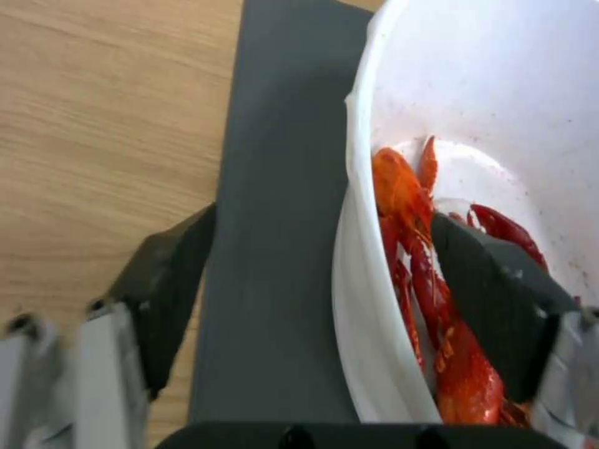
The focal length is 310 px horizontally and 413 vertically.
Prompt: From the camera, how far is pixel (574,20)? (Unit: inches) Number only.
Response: 6.6

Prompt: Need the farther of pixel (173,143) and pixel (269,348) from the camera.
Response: pixel (173,143)

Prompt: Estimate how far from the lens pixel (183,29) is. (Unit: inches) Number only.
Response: 9.1

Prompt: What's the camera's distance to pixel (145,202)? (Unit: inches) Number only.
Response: 7.1

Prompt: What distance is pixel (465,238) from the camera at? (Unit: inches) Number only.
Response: 4.2

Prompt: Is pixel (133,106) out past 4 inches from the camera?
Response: Yep.

